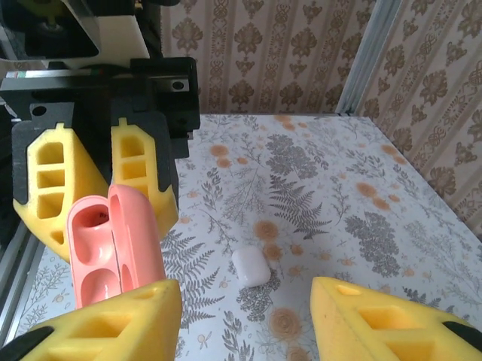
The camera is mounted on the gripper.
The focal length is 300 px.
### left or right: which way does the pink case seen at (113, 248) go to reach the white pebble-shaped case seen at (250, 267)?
right

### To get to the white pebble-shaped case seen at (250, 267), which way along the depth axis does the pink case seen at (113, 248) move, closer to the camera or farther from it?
farther

